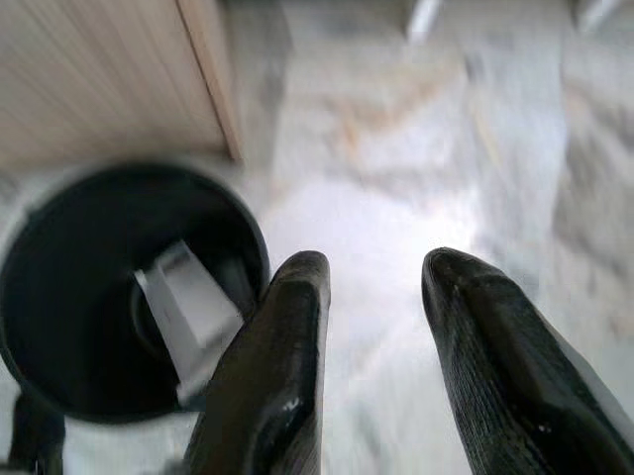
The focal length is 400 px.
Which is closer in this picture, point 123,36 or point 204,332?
point 123,36

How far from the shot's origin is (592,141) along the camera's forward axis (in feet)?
2.75

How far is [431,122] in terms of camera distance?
81.7 cm

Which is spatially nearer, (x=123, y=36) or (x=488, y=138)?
(x=123, y=36)

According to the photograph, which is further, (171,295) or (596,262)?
(596,262)

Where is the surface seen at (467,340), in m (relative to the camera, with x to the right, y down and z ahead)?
(0.026, 0.019, 0.069)

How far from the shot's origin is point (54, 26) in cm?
38.0

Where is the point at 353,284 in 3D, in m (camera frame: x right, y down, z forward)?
(0.069, 0.092, 0.728)

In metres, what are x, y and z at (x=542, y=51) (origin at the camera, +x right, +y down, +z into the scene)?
(0.494, -0.395, 0.864)

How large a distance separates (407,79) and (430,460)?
723 millimetres

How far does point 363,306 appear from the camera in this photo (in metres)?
0.72

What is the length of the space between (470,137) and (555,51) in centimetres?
29.1

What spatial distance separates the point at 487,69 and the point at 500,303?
924 mm

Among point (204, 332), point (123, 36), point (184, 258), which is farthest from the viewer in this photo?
point (184, 258)

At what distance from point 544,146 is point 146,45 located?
2.517 ft

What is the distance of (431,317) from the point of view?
9.4 cm

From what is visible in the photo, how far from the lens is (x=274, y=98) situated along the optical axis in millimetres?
809

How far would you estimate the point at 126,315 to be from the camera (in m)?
0.65

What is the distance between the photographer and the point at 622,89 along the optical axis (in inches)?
33.91

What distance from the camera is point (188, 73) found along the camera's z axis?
19.17 inches

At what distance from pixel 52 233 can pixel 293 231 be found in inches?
15.22

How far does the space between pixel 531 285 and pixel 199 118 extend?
66.6 cm

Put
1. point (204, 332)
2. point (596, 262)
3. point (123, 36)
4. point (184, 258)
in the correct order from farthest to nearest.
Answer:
point (596, 262) > point (184, 258) > point (204, 332) > point (123, 36)
